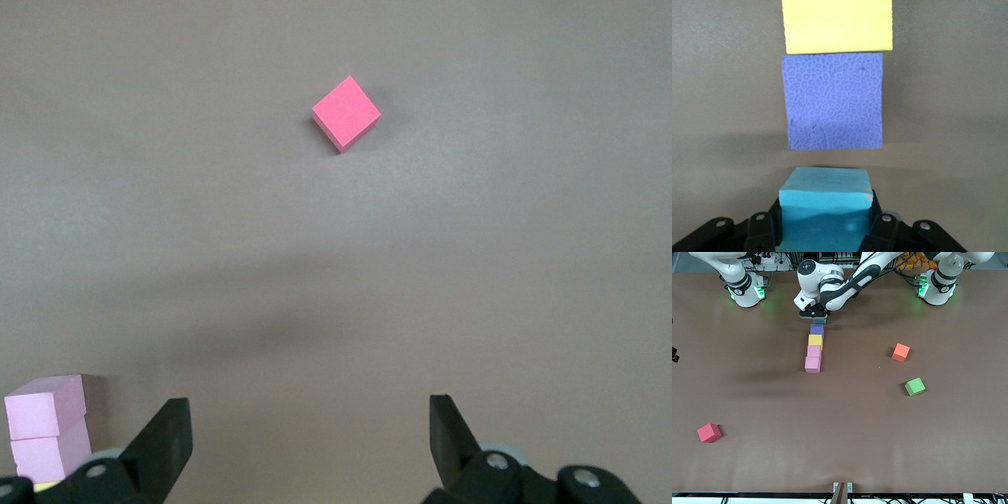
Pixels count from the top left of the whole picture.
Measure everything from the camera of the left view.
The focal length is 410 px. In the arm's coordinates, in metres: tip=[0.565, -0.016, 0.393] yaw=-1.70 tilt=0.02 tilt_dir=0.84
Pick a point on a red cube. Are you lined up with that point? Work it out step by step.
Red cube: pixel (345, 112)
Going straight down, the gripper lands at: (333, 267)
Offset right in the picture ≈ 0.018 m
Offset up in the picture ≈ 0.191 m
Picture right, in the arm's axes = (cos(yaw), sin(yaw)) = (cos(-1.70), sin(-1.70)) = (-0.129, -0.992)
Picture up, in the arm's axes = (-sin(yaw), cos(yaw)) = (0.992, -0.129)
Move = offset right × picture right + offset up × picture up = 0.018 × (-0.129, -0.992) + 0.191 × (0.992, -0.129) = (0.187, -0.042) m
New position = tip + move = (0.565, -0.016) + (0.187, -0.042) = (0.752, -0.058) m
Distance to move = √(0.187² + (-0.042)²) = 0.192 m
Lined up (within 0.02 m)? 0.192 ≥ 0.02, so no
